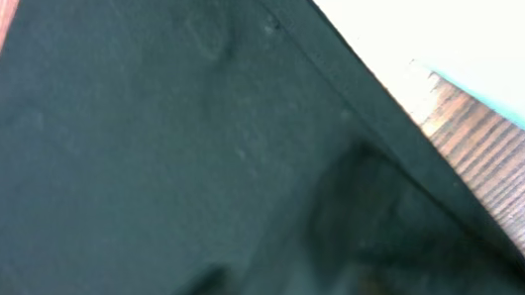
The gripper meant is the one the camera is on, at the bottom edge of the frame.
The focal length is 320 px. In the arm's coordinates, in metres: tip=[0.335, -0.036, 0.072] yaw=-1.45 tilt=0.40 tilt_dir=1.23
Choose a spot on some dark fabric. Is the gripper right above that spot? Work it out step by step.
Dark fabric: pixel (182, 100)
Spot straight below the gripper: (346, 193)
Gap right in the image ≈ -0.102 m
Gap up in the image ≈ 0.045 m
Image right, in the arm's axes = (cos(yaw), sin(yaw)) = (cos(-1.45), sin(-1.45)) = (0.121, -0.993)
Image up, in the arm's axes = (-sin(yaw), cos(yaw)) = (0.993, 0.121)
Move = gap right × image right + gap up × image up = -0.102 × (0.121, -0.993) + 0.045 × (0.993, 0.121) = (0.032, 0.107) m
Goal = tip + move = (0.335, -0.036) + (0.032, 0.107) = (0.367, 0.071) m
Length of the move = √(0.032² + 0.107²) = 0.112 m
Lined up (within 0.02 m)? 0.112 ≥ 0.02, so no
